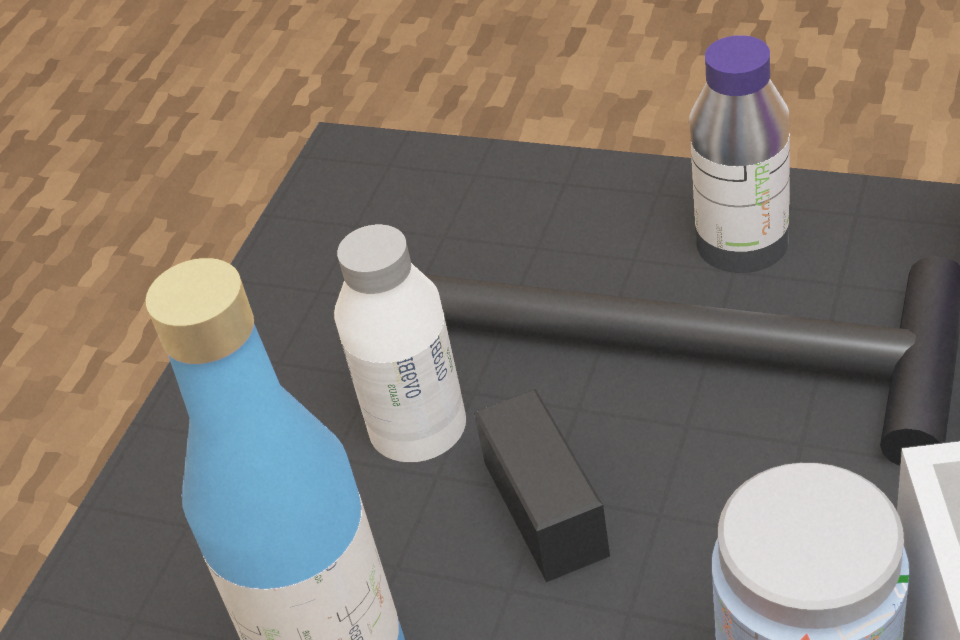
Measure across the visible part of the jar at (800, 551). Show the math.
True size: about 6.2 cm
Endpoints: (713, 551), (904, 551)
Apparent size = 904 - 713 = 191 px
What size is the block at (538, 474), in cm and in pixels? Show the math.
True size: about 8.2 cm
Endpoints: (501, 402), (585, 565)
Apparent size = sqrt((585 - 501)^2 + (565 - 402)^2) = 183 px
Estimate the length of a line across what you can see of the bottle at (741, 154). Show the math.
True size: about 4.6 cm
Endpoints: (691, 154), (788, 154)
Apparent size = 788 - 691 = 97 px
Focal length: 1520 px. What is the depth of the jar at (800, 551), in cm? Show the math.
Depth = focal length * true size / apparent size = 1520 * 6.2 / 191 = 49.3 cm
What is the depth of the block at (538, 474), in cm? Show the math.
Depth = focal length * true size / apparent size = 1520 * 8.2 / 183 = 68.1 cm
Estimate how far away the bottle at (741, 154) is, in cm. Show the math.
Depth = focal length * true size / apparent size = 1520 * 4.6 / 97 = 72.1 cm
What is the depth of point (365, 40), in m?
2.445
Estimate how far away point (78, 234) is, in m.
2.195
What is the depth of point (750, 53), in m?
0.705
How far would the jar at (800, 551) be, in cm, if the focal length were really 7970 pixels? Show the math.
Depth = focal length * true size / apparent size = 7970 * 6.2 / 191 = 258.7 cm
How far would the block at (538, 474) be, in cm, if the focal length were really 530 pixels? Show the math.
Depth = focal length * true size / apparent size = 530 * 8.2 / 183 = 23.7 cm
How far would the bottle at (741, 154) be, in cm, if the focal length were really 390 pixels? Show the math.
Depth = focal length * true size / apparent size = 390 * 4.6 / 97 = 18.5 cm
